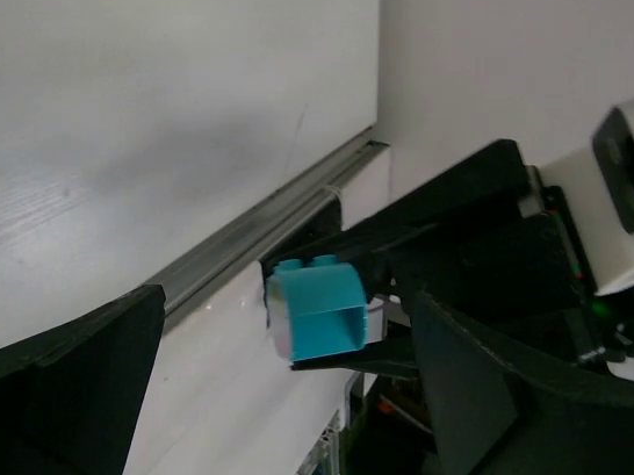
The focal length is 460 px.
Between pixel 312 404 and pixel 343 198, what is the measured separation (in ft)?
1.305

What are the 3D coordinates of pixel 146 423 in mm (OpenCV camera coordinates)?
(-174, 189, 453)

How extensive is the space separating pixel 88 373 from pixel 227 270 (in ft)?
1.405

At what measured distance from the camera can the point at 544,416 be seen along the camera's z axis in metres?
0.067

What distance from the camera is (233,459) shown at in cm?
63.7

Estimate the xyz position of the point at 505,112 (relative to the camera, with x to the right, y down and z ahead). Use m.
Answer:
(0.289, -0.192, 0.709)

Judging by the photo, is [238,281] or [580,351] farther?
[238,281]

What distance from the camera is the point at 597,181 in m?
0.192

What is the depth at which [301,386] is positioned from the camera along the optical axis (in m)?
0.774

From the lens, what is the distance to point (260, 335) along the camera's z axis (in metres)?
0.612

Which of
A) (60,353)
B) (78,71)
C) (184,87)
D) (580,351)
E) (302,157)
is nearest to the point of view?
(60,353)

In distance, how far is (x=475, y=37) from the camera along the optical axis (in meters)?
0.683

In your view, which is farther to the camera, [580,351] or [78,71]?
[78,71]

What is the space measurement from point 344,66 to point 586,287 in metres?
0.516

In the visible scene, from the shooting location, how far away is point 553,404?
6.4cm

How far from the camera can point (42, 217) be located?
315 mm

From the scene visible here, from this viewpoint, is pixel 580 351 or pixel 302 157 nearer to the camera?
pixel 580 351

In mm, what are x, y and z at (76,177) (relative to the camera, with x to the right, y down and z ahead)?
(-178, -45, 331)

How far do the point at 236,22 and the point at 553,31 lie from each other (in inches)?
17.68

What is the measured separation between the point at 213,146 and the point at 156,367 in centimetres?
22.6

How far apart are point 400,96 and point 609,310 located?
585 mm

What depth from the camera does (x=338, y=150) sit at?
0.695 m

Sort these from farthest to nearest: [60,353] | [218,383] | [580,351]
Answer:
[218,383] → [580,351] → [60,353]
